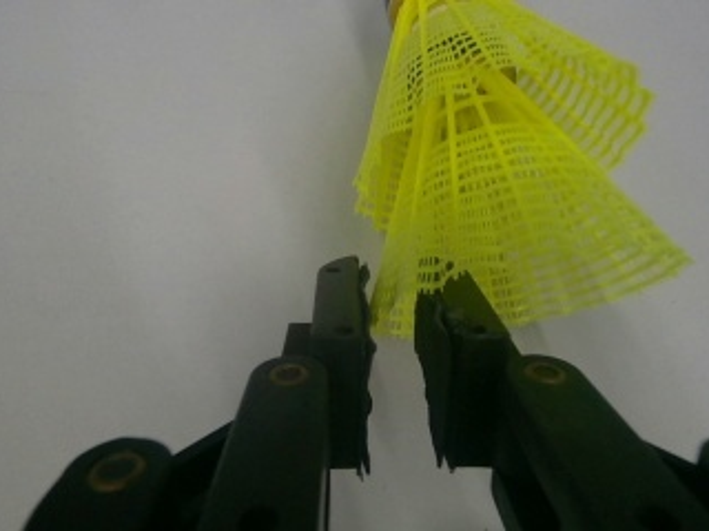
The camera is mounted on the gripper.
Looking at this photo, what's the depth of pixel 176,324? 126 mm
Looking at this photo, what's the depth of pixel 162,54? 137 mm
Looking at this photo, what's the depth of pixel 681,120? 153 mm
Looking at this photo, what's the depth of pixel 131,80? 135 mm
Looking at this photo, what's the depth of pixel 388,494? 126 mm
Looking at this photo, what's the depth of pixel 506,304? 125 mm
